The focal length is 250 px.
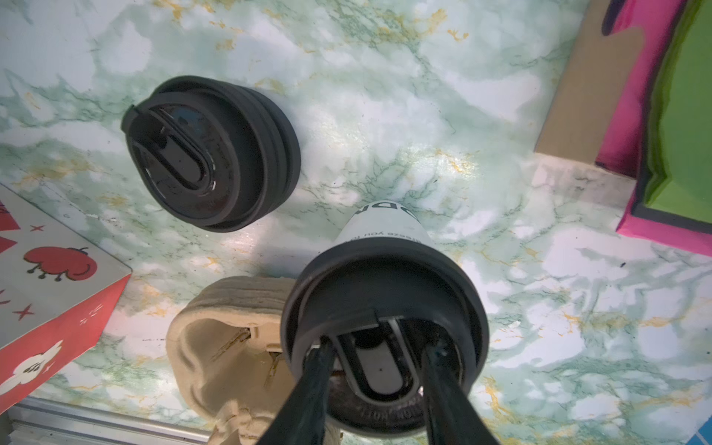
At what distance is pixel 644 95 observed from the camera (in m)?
0.134

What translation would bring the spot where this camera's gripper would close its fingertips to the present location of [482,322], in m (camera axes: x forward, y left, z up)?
(0.001, -0.041, 0.012)

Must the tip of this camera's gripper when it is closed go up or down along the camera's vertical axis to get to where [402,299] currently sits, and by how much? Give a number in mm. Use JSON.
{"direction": "up", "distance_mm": 25}

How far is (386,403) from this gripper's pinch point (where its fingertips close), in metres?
0.019

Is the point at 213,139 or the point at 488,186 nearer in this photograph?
the point at 213,139

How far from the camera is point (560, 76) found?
0.552 ft

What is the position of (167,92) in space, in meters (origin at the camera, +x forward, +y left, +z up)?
(0.144, 0.122, 0.067)

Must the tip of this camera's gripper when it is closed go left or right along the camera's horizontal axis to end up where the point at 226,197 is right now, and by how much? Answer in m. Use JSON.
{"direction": "left", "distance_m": 0.088}

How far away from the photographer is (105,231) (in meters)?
0.217

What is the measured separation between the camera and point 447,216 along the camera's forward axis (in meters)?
0.202

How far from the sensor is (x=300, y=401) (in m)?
0.068

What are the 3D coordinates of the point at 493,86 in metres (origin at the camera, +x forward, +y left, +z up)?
(0.172, -0.080, 0.083)

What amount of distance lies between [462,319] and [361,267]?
1.56 inches

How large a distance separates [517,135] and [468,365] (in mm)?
156

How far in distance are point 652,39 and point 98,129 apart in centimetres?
36.2

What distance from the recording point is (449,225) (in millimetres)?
204

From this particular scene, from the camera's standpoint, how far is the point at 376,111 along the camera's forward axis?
179 mm

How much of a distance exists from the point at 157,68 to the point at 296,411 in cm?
22.6

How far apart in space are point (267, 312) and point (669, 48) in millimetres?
252

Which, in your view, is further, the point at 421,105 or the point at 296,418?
the point at 421,105

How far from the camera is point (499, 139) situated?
18.2 cm

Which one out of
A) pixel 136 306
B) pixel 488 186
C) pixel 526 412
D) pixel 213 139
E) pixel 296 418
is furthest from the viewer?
pixel 526 412

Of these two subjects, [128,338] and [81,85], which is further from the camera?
[128,338]

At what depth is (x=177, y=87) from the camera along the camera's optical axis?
143mm

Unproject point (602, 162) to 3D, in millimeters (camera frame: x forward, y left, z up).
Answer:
(132, -120, 27)

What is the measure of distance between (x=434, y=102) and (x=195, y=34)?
0.169 meters

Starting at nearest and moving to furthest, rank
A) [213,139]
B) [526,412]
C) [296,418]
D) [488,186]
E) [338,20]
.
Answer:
[296,418] → [213,139] → [338,20] → [488,186] → [526,412]
